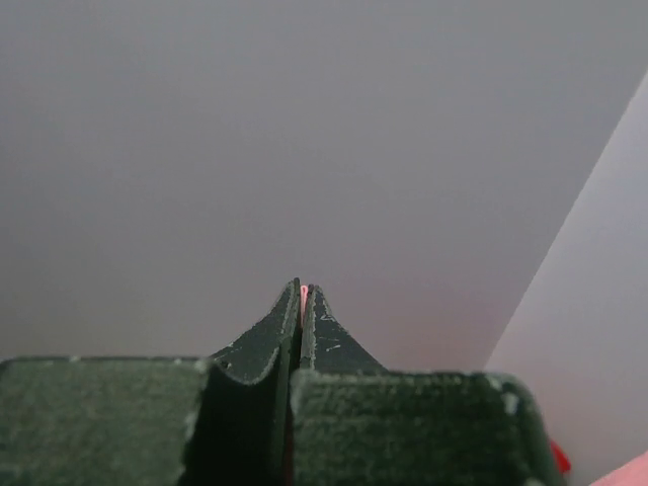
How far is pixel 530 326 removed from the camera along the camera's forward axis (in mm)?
955

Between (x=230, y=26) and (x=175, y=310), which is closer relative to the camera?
(x=230, y=26)

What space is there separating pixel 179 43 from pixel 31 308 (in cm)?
43.8

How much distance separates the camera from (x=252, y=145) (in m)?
0.594

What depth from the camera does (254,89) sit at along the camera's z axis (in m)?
0.565

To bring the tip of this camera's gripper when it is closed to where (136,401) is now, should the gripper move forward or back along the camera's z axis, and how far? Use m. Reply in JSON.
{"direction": "back", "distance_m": 0.118}

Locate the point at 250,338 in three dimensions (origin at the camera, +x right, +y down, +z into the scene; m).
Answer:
(-0.017, 0.022, 0.092)

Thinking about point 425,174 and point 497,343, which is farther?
point 497,343

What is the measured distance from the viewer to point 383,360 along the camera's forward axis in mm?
900

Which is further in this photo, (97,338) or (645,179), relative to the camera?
(645,179)

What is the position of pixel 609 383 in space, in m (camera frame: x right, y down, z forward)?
(0.578, 0.278, 0.790)

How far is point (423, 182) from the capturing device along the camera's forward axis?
729 millimetres

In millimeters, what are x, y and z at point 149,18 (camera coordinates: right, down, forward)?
(-218, -285, 492)

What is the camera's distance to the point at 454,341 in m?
0.963

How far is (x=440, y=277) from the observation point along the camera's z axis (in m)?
0.848

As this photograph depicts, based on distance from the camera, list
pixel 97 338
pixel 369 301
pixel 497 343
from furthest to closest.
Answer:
pixel 497 343 → pixel 369 301 → pixel 97 338

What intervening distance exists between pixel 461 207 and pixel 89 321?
692 millimetres

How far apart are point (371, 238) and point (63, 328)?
20.83 inches

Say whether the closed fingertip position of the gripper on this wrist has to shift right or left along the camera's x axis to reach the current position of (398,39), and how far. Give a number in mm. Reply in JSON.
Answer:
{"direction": "right", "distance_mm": 123}

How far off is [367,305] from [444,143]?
34.5 cm

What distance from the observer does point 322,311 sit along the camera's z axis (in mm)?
114

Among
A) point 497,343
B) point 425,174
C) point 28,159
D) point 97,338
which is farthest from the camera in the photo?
point 497,343

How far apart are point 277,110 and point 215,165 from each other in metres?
0.124

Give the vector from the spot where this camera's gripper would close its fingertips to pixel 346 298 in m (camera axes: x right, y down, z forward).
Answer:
(0.053, 0.086, 0.630)

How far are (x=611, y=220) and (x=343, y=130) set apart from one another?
608 mm

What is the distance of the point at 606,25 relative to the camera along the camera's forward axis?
0.731 metres

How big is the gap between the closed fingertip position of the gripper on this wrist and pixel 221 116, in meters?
0.481
